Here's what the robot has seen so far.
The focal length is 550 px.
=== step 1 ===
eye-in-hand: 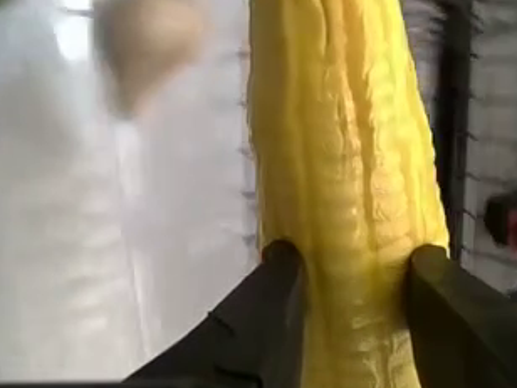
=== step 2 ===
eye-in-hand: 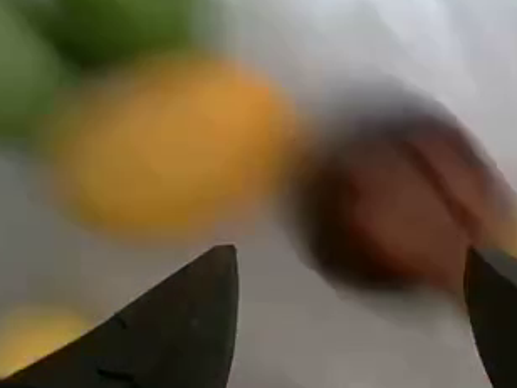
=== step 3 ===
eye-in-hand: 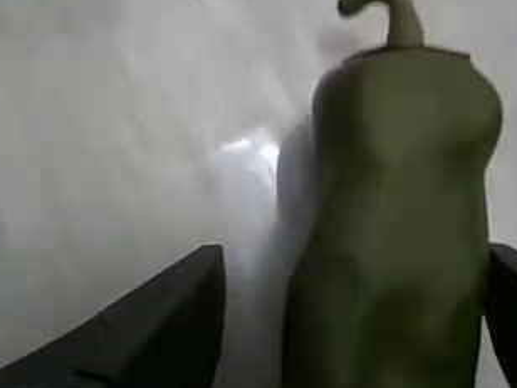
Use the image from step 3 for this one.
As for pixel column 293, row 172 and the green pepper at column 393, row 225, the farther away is pixel column 293, row 172.
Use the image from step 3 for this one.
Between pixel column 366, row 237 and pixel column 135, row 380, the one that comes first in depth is pixel column 135, row 380.
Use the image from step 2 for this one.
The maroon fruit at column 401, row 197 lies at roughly 18 cm from the camera.
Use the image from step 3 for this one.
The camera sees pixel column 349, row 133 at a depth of 10 cm.
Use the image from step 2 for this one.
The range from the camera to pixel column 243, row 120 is 17 cm.
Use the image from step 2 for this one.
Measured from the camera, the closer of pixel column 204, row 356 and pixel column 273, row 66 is pixel column 204, row 356.
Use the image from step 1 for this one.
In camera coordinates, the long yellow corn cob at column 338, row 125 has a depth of 10 cm.
